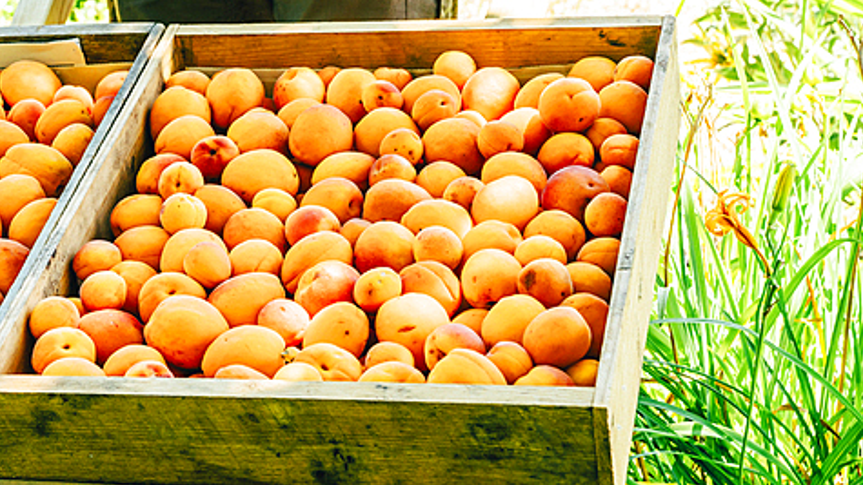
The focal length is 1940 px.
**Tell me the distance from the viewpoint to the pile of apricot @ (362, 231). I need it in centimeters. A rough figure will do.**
Maybe 139 cm.

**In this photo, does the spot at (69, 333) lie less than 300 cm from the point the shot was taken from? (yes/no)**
Yes

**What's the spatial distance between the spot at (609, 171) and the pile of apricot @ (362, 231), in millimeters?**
Approximately 180 mm.

